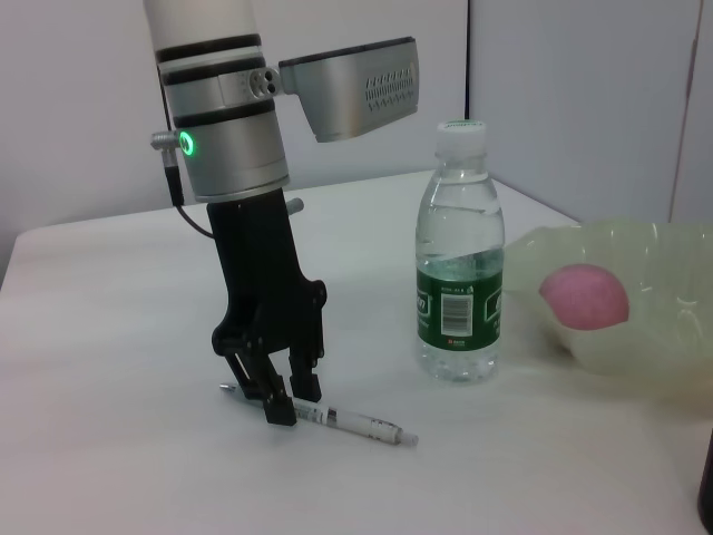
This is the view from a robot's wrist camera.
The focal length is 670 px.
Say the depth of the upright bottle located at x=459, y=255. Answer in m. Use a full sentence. The upright bottle located at x=459, y=255 has a depth from the camera of 0.439 metres.
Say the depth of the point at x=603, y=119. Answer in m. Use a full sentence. The point at x=603, y=119 has a depth from the camera of 0.690 metres.
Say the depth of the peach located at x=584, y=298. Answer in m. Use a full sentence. The peach located at x=584, y=298 has a depth from the camera of 0.486 metres.
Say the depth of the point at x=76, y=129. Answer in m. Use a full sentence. The point at x=76, y=129 has a depth from the camera of 0.822 metres.
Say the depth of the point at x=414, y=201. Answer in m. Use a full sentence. The point at x=414, y=201 has a depth from the camera of 0.862 metres.
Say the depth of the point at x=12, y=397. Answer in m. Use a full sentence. The point at x=12, y=397 has a depth from the camera of 0.494 metres.
